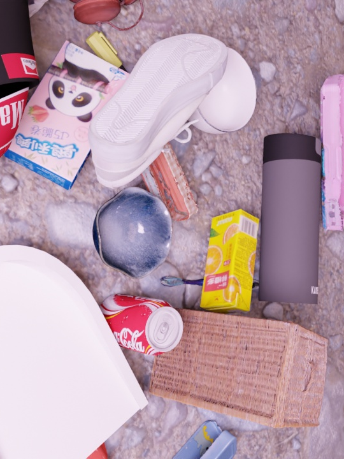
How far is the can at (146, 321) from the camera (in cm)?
69.4
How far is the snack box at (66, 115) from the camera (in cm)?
66.6
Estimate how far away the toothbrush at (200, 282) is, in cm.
81.9
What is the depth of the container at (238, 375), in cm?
72.2
